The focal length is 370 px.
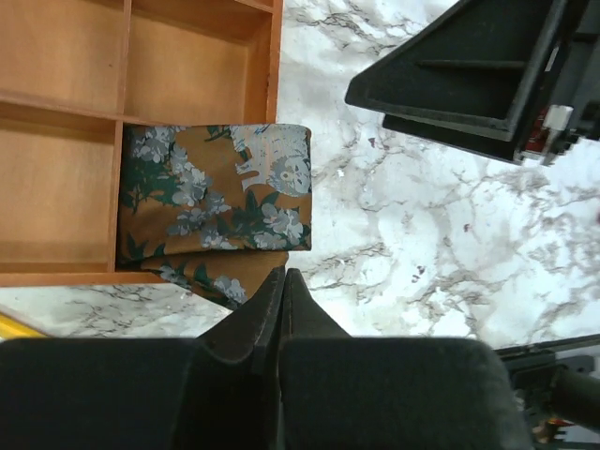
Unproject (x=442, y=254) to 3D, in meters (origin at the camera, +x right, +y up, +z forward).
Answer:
(0.146, -0.026, 0.382)

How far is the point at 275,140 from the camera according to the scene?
7.55 inches

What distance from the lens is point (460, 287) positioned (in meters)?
0.397

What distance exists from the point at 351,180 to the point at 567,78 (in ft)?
0.633

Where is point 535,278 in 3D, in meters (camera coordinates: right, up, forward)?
(0.297, -0.063, 0.464)

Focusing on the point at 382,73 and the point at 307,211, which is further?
the point at 307,211

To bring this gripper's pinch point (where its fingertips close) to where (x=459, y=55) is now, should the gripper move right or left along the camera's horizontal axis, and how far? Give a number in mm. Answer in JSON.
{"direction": "right", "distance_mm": 73}

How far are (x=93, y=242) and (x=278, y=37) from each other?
0.576 feet

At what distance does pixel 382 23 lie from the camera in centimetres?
33.5

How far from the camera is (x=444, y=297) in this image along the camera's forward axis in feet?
1.263

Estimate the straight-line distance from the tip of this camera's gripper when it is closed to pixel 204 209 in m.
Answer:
0.066

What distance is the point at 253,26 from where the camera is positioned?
0.248 metres

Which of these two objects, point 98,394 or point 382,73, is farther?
point 382,73

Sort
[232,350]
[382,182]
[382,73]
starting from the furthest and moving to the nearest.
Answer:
[382,182] > [382,73] > [232,350]

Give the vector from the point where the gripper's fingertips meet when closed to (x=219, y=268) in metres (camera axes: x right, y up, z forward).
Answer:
(-0.035, -0.001, 0.036)

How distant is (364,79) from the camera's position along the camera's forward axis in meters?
0.175

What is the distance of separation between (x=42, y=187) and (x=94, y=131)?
1.76 inches

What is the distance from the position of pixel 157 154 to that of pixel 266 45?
0.345 ft

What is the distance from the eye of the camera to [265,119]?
235mm

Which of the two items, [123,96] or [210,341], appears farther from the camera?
[123,96]

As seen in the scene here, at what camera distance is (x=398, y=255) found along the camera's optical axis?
353mm

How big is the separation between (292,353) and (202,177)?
172 mm

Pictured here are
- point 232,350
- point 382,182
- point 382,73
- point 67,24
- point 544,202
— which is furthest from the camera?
point 544,202

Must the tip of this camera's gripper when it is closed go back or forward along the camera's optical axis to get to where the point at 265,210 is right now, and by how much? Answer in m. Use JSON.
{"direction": "forward", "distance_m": 0.038}

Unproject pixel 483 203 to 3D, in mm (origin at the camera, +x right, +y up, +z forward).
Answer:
(202, 29, 410)

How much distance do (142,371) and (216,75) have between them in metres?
0.266

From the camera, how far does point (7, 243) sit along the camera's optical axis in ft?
0.686
